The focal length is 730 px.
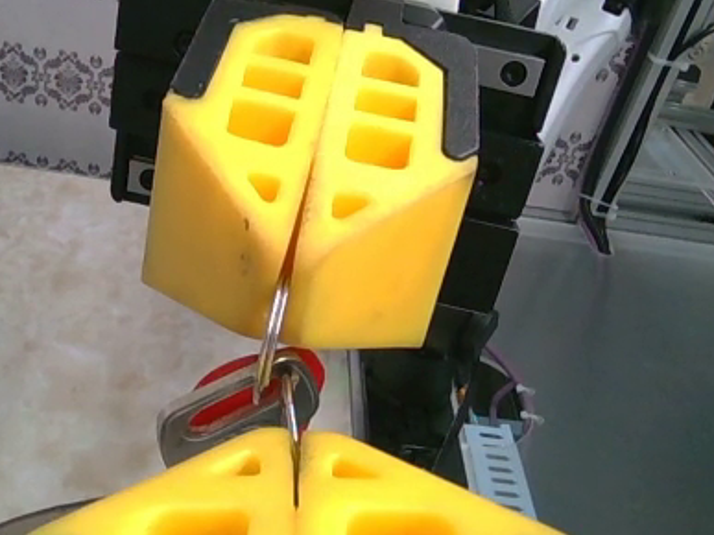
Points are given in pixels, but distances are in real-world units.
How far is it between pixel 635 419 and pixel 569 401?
5.5cm

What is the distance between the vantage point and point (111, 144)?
803 mm

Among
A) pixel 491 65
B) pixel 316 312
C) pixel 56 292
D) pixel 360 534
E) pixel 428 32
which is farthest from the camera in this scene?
pixel 56 292

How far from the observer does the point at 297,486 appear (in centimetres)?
7.8

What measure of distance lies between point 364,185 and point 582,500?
0.514m

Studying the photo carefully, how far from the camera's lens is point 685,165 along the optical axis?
41.97 inches

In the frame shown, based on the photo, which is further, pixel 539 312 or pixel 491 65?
pixel 539 312

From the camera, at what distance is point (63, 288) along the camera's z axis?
60.9 cm

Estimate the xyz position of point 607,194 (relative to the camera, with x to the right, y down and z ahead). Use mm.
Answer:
(283, -84, 845)

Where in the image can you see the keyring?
(275, 312)

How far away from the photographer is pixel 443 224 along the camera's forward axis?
0.113 meters

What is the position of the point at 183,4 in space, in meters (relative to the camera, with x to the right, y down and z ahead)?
(-0.038, -0.058, 0.152)

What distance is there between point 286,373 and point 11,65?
763 mm

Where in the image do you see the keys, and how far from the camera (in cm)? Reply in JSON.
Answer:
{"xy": [231, 406], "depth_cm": 10.8}

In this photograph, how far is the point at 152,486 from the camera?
0.076 m

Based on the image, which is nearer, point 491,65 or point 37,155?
point 491,65

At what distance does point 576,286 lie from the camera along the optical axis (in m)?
0.770

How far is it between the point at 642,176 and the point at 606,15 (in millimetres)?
600

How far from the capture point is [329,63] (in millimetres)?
125
